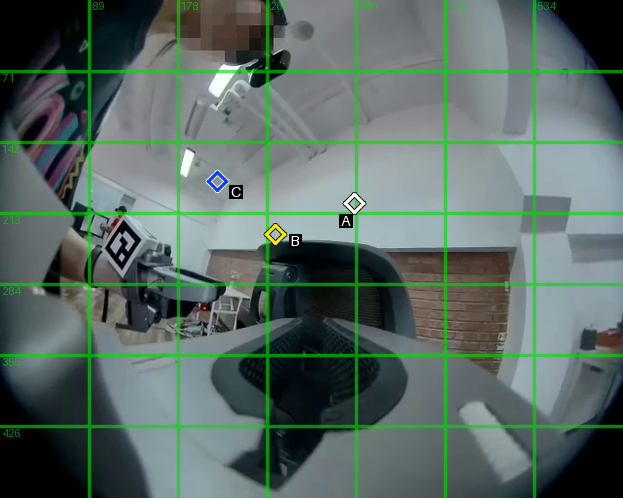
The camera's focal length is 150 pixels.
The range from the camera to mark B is 1.81 m.
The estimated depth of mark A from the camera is 1.23 m.
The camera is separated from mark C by 3.23 m.
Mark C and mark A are 3.67 m apart.
